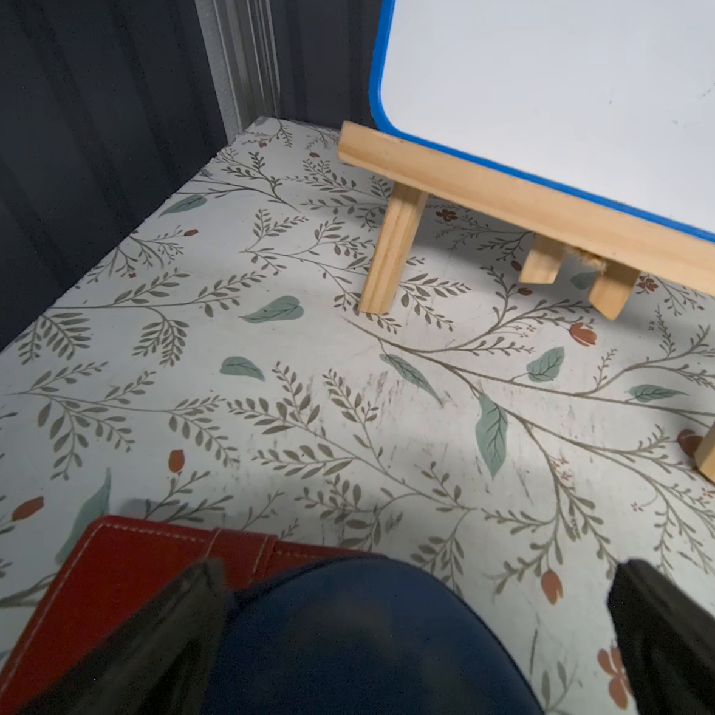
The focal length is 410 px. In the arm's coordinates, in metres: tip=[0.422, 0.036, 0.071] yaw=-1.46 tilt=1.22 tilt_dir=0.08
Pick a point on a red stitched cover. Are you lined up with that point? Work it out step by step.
Red stitched cover: at (133, 573)
Going straight down, the gripper lands at: (399, 635)
Gap right in the image ~ -0.085 m
Gap up in the image ~ 0.012 m
Image right, in the arm's axes = (cos(yaw), sin(yaw)) = (cos(-1.46), sin(-1.46)) = (0.111, -0.994)
Image up, in the arm's axes = (-sin(yaw), cos(yaw)) = (0.994, 0.111)
Move = gap right * image right + gap up * image up = -0.085 * (0.111, -0.994) + 0.012 * (0.994, 0.111) = (0.002, 0.086) m
Goal = tip + move = (0.422, 0.036) + (0.002, 0.086) = (0.424, 0.122) m
Distance to move = sqrt(0.002**2 + 0.086**2) = 0.086 m
Lined up (within 0.02 m)? 0.086 >= 0.02, so no
